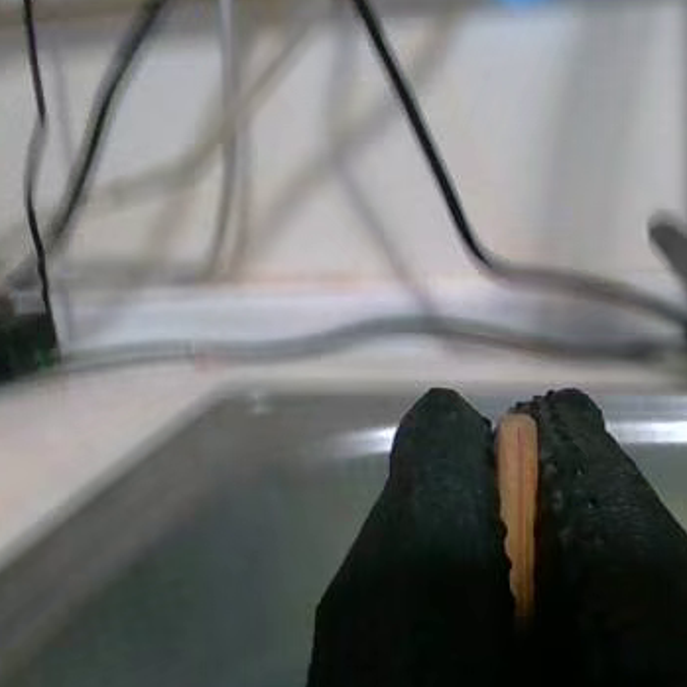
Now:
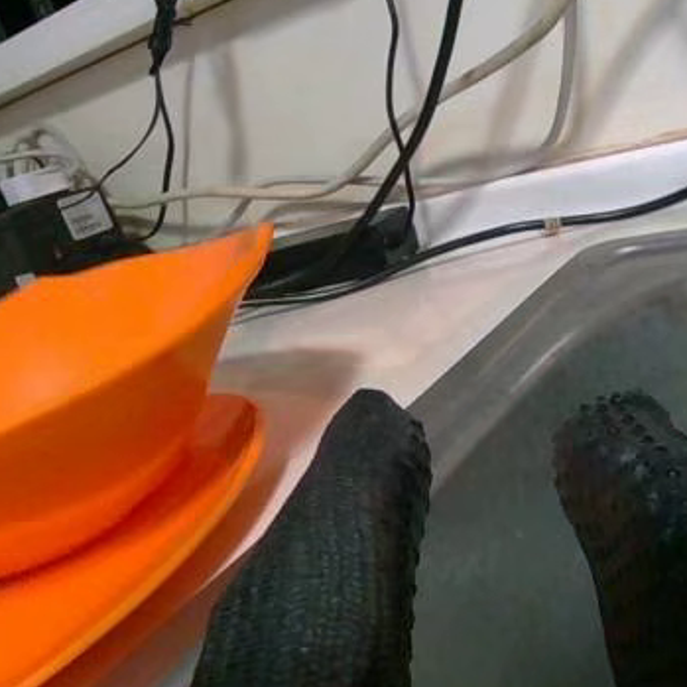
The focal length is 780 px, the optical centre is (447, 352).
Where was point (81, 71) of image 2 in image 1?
out of view
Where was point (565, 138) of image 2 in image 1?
[226, 261]
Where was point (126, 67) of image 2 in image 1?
out of view
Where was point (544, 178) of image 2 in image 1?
[205, 293]
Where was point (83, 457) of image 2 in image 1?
out of view
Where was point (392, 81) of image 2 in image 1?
[37, 169]
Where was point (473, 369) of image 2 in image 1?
[55, 540]
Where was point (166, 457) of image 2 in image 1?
out of view
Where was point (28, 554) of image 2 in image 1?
out of view
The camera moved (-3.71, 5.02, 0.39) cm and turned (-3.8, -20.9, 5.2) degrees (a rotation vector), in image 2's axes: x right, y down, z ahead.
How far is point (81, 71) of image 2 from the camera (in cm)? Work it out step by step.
In image 1: out of view, so can't triangulate
Depth by eye ≈ 67.1 cm
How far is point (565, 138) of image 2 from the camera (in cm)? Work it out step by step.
In image 1: (226, 261)
Lens distortion: small
Corrected for the turn = (226, 261) rotated by (3.8, 20.9, -5.2) degrees = (506, 219)
Disparity in y = 219 − 138 = 81 px
Pixels from centre = 219 − 352 = -133 px
Depth = (focal length × move down − pixels from centre × move ahead) / disparity = (780 × 5.02 − (-133) × 0.39) / 81 = (3915.6 − (-51.87)) / 81 = 3967.47 / 81 = 49.0 cm
